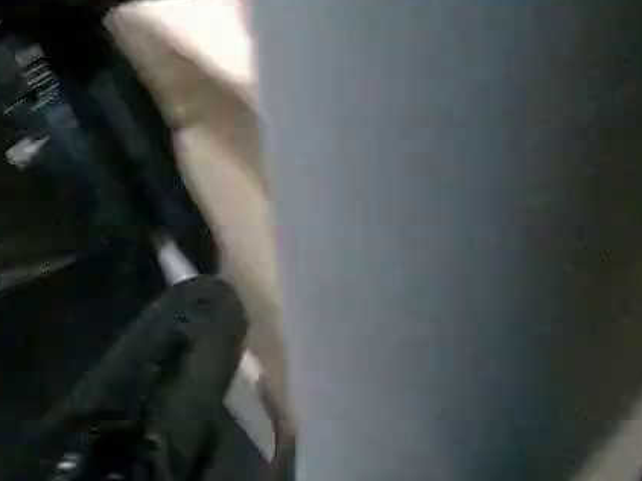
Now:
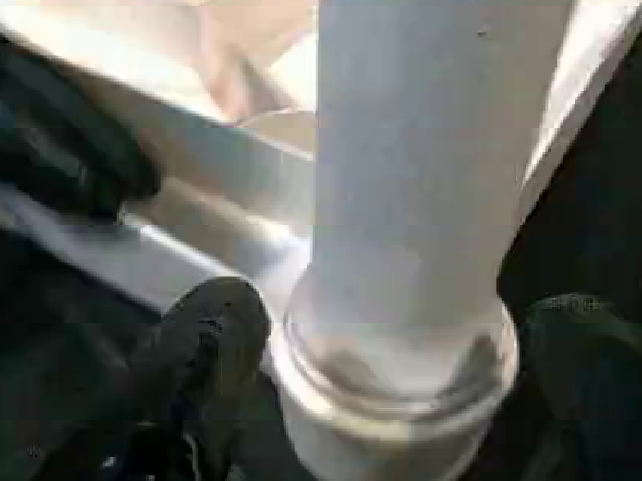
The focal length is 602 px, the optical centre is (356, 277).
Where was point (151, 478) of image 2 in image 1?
on the gripper
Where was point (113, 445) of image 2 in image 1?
on the gripper
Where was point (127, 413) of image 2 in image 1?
on the gripper
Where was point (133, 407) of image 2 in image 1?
on the gripper
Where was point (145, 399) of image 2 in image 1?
on the gripper
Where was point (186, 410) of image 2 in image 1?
on the gripper
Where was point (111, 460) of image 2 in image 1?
on the gripper
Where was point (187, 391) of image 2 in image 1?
on the gripper
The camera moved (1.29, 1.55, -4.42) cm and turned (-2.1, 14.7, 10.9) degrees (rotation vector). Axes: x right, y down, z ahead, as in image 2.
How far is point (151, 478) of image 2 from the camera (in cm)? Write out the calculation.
In image 1: it moves with the camera, so can't triangulate
Depth ≈ 6.9 cm
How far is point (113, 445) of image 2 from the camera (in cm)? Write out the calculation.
In image 1: it moves with the camera, so can't triangulate
Depth ≈ 6.8 cm
